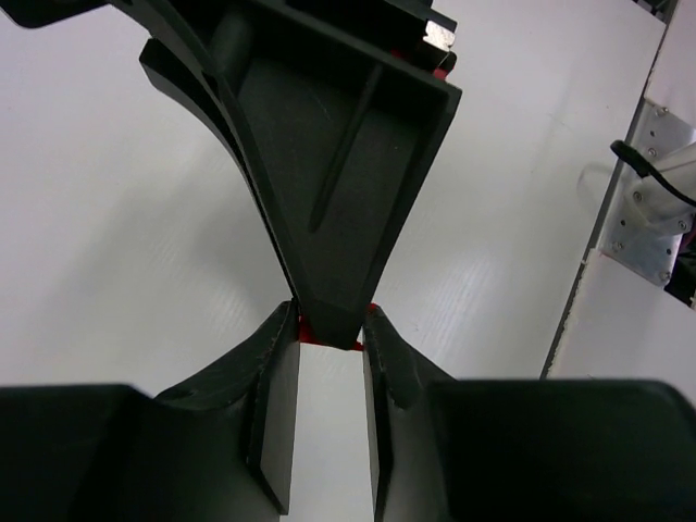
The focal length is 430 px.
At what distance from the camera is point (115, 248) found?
32.9cm

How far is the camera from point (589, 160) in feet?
1.490

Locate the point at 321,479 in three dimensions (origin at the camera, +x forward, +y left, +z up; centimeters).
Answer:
(33.1, 2.4, -17.0)

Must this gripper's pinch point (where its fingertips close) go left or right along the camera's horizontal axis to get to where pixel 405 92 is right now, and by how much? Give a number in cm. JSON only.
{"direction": "right", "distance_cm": 2.2}

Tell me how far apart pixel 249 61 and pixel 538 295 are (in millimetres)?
366

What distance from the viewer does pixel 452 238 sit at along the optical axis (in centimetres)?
39.7

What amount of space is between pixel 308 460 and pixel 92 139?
12.14 inches

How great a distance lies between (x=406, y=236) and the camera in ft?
1.271

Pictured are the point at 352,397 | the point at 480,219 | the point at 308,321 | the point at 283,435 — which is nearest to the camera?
the point at 283,435

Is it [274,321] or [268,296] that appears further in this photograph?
[268,296]

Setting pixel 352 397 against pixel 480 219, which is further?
pixel 480 219

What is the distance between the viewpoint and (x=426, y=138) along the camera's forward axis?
127mm

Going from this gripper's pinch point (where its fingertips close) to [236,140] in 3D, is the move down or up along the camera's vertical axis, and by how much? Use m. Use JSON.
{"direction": "up", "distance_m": 0.054}

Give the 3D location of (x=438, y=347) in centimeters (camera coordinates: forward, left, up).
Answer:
(37.4, -7.6, -7.5)

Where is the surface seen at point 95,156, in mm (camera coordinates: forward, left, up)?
(339, 206, 85)

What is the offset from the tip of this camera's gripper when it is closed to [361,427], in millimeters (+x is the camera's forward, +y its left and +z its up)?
(196, -14, -117)

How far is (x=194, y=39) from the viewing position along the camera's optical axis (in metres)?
0.111

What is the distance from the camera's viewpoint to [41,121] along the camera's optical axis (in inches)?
13.18

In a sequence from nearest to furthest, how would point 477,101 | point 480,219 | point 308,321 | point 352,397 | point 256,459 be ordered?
point 256,459 → point 308,321 → point 352,397 → point 480,219 → point 477,101

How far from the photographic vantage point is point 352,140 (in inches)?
4.92

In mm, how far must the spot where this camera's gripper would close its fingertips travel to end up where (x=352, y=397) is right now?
220

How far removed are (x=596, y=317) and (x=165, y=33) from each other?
430 millimetres

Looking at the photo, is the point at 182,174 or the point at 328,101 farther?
the point at 182,174

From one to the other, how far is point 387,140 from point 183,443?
10.3cm

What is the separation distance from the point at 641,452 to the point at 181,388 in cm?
7.1

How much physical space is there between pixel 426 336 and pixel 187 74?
0.292m

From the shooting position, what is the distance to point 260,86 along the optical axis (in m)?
0.121
